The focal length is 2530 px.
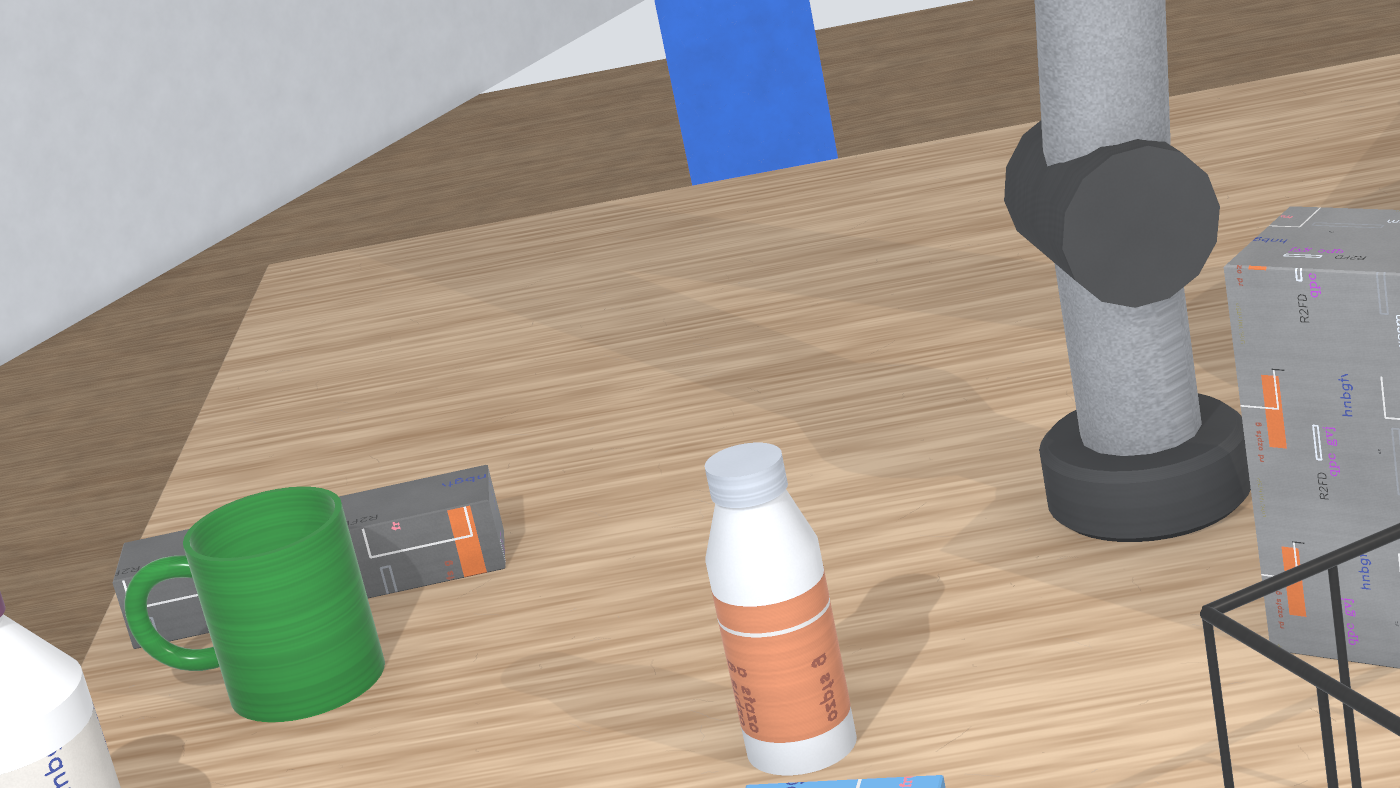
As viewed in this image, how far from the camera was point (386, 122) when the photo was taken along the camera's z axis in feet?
17.090

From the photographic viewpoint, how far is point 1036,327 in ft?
4.496

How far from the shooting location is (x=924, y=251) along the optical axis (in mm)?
1514

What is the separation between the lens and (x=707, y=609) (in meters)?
1.140

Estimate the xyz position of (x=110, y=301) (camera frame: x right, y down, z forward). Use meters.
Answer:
(-1.069, -0.168, 4.596)

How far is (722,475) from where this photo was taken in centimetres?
95.8

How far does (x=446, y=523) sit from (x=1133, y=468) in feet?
1.074

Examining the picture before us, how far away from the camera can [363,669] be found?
1129mm

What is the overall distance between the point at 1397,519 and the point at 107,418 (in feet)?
10.882

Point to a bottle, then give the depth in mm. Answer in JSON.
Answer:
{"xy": [775, 616], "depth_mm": 968}

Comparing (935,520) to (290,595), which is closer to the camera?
(290,595)

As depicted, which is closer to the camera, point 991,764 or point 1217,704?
point 1217,704

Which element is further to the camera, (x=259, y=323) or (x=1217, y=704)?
(x=259, y=323)

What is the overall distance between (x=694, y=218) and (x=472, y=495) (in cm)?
48.2

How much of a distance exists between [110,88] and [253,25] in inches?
15.56

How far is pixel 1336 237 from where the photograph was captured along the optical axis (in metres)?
0.953

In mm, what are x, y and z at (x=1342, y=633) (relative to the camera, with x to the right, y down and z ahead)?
(207, 77, 815)

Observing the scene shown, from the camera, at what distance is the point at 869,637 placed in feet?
3.565
